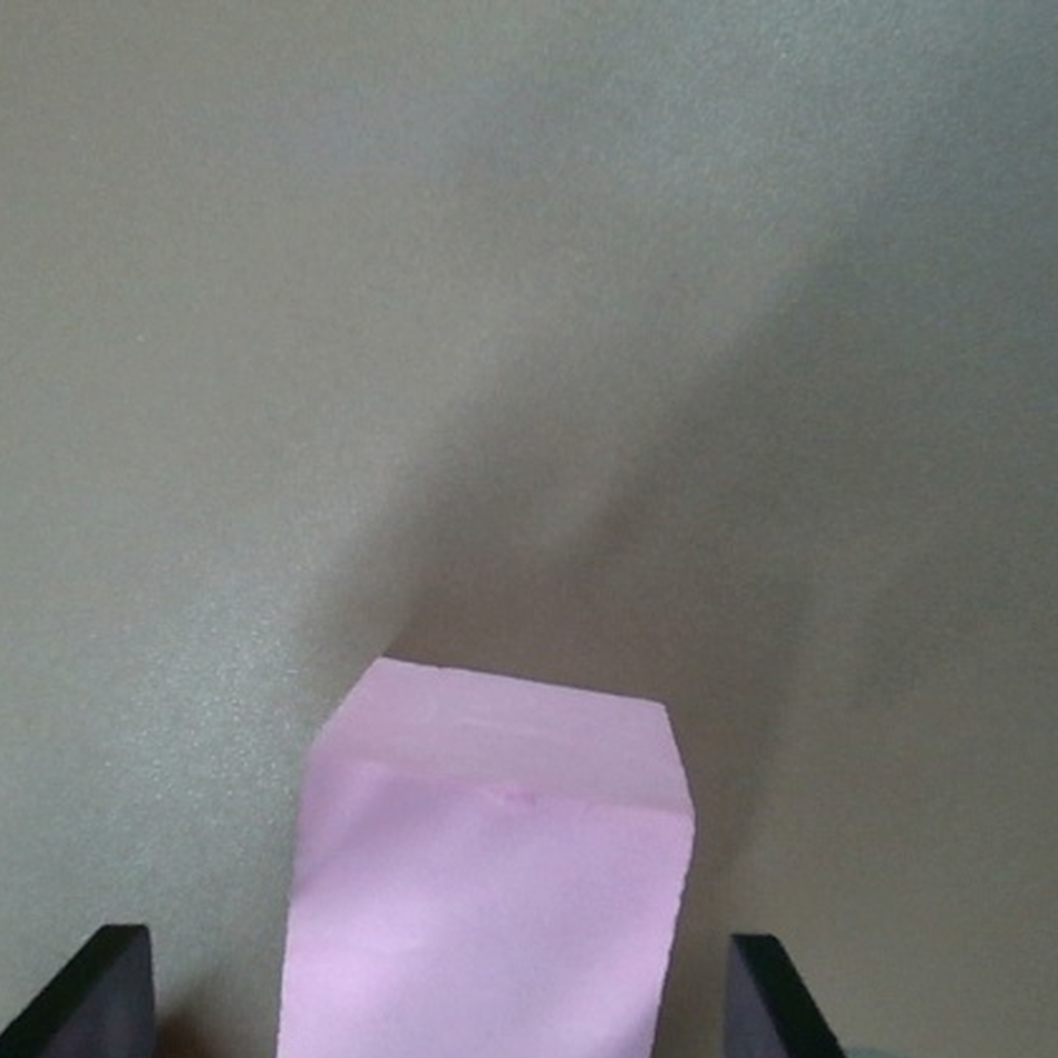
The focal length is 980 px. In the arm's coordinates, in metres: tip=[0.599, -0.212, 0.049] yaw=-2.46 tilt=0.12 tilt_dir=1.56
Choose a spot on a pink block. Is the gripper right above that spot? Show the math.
Pink block: pixel (482, 920)
Going straight down, the gripper lands at: (440, 984)
Gap right in the image ≈ 0.009 m
Gap up in the image ≈ 0.014 m
Image right, in the arm's axes = (cos(yaw), sin(yaw)) = (cos(-2.46), sin(-2.46)) = (-0.777, -0.630)
Image up, in the arm's axes = (-sin(yaw), cos(yaw)) = (0.630, -0.777)
Move = gap right × image right + gap up × image up = 0.009 × (-0.777, -0.630) + 0.014 × (0.630, -0.777) = (0.002, -0.017) m
New position = tip + move = (0.599, -0.212) + (0.002, -0.017) = (0.601, -0.229) m
Length of the move = √(0.002² + (-0.017)²) = 0.017 m
Lined up (within 0.02 m)? 0.017 < 0.02, so yes
